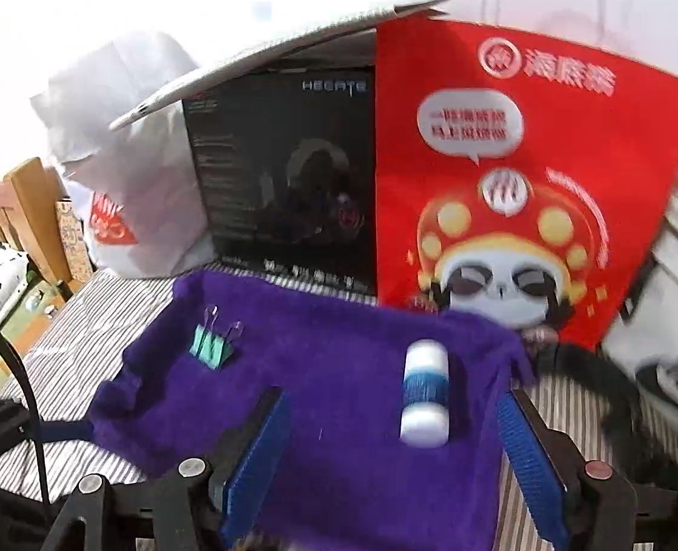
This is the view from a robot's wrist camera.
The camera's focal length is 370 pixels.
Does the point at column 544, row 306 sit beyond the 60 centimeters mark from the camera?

No

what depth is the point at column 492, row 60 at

Roughly 19.5 centimeters

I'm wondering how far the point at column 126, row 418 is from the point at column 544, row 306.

Roughly 39.3 centimeters

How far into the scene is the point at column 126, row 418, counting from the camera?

Roughly 28.8 centimeters

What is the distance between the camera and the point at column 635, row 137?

Roughly 17.7 centimeters

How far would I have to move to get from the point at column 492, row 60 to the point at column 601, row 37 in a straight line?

Roughly 13.3 centimeters

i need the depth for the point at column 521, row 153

Roughly 22.5 centimeters

